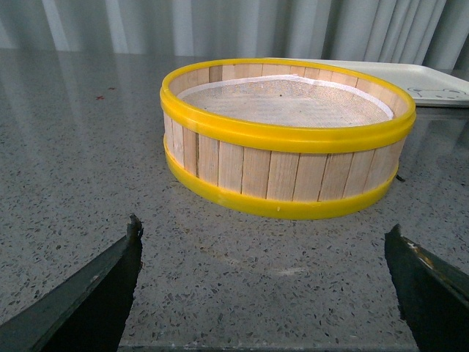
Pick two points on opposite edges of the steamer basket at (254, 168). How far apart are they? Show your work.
True span ≈ 17.6 cm
Opposite edges: (164, 124), (399, 153)
Span in pixels = sqrt((399 - 164)^2 + (153 - 124)^2) = 237 px
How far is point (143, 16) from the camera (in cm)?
67.7
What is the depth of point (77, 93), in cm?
42.1
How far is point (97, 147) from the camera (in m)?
0.282
